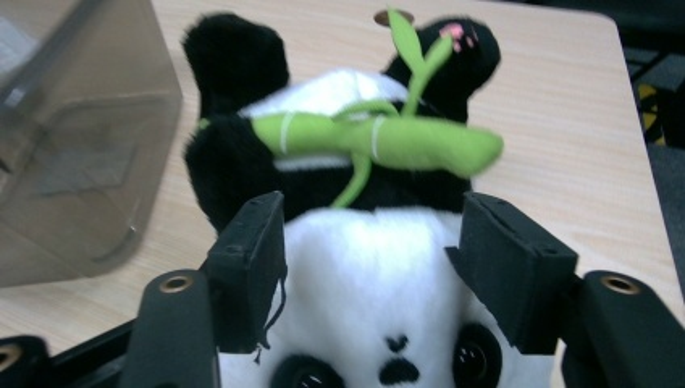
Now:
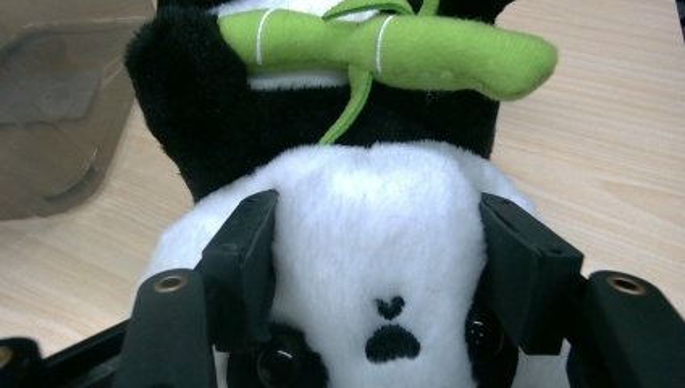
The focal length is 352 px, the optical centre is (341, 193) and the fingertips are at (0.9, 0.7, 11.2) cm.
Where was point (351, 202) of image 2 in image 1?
[367, 257]
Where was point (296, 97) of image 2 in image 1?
[313, 176]
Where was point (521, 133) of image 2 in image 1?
[501, 191]
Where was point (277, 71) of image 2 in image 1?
[297, 158]
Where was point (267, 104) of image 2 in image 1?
[290, 181]
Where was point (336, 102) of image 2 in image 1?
[344, 179]
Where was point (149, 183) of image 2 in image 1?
[181, 244]
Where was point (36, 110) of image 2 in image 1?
[85, 179]
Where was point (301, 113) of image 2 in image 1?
[317, 187]
